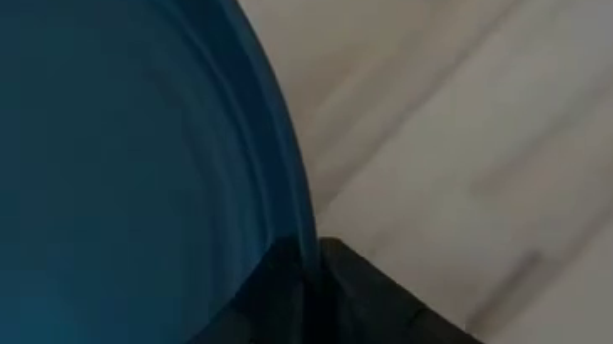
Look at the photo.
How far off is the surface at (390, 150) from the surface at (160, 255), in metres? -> 0.087 metres
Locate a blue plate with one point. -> (12, 170)
